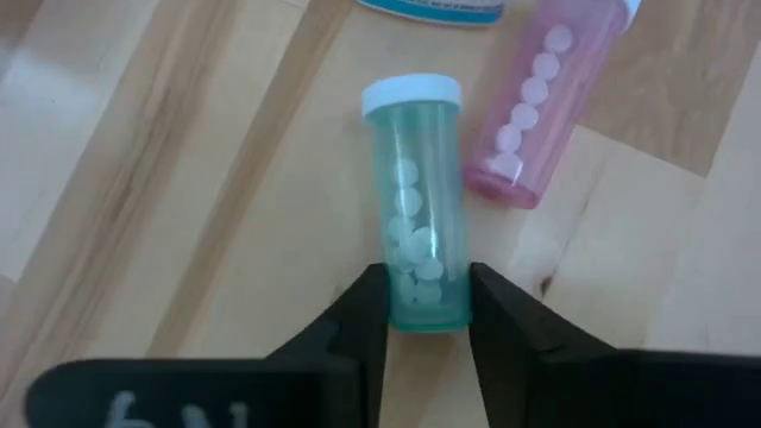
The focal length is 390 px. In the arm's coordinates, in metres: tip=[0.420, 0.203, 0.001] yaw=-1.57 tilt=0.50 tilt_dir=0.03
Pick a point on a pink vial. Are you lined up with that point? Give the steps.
Pink vial: at (545, 98)
Where the gripper would land: (422, 281)
Gap right in the image ≈ 0.036 m
Gap up in the image ≈ 0.053 m
Image right, in the arm's axes = (cos(yaw), sin(yaw)) = (cos(-1.57), sin(-1.57)) = (0.001, -1.000)
Image up, in the arm's axes = (-sin(yaw), cos(yaw)) = (1.000, 0.001)
Move = gap right × image right + gap up × image up = 0.036 × (0.001, -1.000) + 0.053 × (1.000, 0.001) = (0.053, -0.036) m
New position = tip + move = (0.420, 0.203) + (0.053, -0.036) = (0.473, 0.167) m
Length of the move = √(0.053² + (-0.036)²) = 0.064 m
Lined up (within 0.02 m)? 0.064 ≥ 0.02, so no
